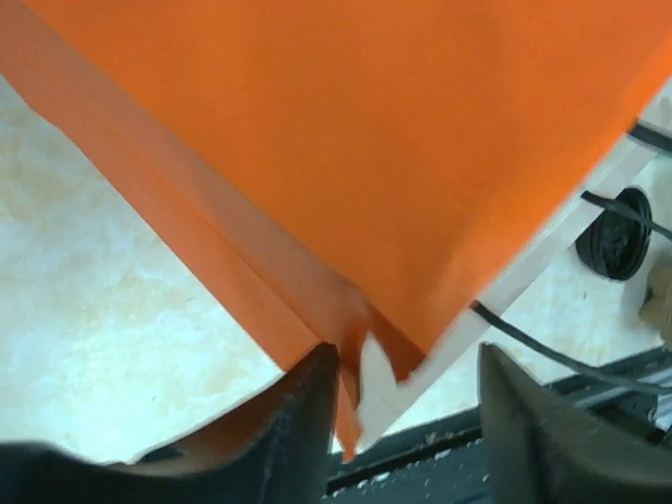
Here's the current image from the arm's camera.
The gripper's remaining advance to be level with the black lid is 28.3 centimeters.
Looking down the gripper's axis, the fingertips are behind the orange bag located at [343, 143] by 2.4 centimeters.
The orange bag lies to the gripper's left.
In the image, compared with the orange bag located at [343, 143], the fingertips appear lower.
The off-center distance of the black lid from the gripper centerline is 20.4 centimeters right.
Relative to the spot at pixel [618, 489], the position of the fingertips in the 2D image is higher.
